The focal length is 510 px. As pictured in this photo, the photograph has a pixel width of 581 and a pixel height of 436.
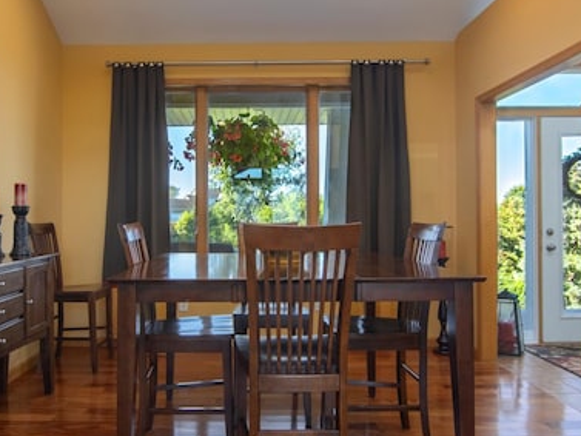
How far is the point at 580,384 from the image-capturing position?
11.9ft

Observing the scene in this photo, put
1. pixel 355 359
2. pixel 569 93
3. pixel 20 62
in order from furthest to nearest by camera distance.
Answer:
pixel 569 93
pixel 355 359
pixel 20 62

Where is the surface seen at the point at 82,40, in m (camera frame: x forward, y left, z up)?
(4.24, 1.80, 1.53)

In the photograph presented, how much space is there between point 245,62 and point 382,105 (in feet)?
4.01

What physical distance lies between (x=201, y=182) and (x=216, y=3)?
146 cm

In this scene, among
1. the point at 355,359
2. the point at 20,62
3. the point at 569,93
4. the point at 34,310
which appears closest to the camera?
the point at 34,310

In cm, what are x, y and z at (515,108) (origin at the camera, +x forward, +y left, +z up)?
(481, -195, 96)

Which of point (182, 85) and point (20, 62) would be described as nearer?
point (20, 62)

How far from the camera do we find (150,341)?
7.12 ft

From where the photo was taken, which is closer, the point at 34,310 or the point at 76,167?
the point at 34,310

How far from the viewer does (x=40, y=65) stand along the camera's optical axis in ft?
12.4

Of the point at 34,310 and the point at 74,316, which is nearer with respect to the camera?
the point at 34,310

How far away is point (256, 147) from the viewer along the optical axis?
4.08m

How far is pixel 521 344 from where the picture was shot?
4.44m

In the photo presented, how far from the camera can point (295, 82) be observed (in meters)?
4.50

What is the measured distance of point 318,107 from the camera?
4.57 meters

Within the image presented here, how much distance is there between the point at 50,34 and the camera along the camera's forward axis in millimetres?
3983

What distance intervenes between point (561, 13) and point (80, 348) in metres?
4.06

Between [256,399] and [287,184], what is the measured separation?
9.62 feet

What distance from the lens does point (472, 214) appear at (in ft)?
14.0

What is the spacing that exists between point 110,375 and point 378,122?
2944 millimetres

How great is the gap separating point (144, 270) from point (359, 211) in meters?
2.63

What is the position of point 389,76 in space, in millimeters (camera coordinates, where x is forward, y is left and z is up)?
(4499, -815, 1203)
